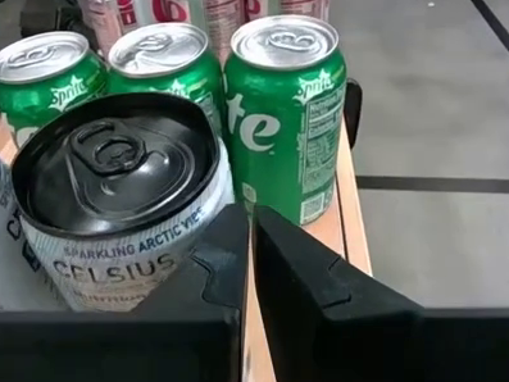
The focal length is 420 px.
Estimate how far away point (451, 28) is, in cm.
239.7
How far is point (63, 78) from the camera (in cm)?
21.9
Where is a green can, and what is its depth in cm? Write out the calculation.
Pixel: (286, 71)
Edge pixels: (228, 119), (340, 119)
Size in pixels = 340 − 228 = 112 px
Real size ≈ 5.9 cm
Distance = focal length × real size / size in pixels = 420 × 5.9 / 112 = 22.1 cm
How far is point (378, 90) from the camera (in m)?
2.024
